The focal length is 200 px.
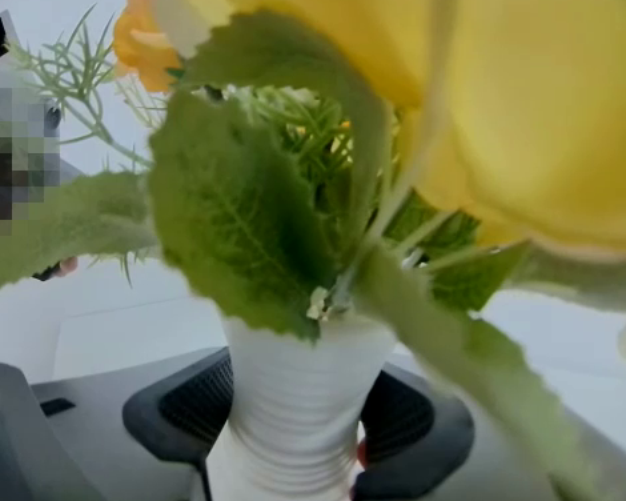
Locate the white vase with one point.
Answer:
(289,383)

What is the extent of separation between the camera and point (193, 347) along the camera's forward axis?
292mm

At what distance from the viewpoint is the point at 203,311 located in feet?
1.359

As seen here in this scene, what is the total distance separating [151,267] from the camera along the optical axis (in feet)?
1.256

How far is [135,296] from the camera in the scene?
0.356 metres

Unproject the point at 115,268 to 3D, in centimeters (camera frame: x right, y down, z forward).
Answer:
(-42.2, 3.7, 31.6)

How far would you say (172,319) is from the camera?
1.165 ft

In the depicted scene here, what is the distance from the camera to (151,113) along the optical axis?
30.8 centimetres

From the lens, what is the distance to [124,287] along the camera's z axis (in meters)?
0.335

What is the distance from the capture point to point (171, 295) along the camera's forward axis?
42.9cm
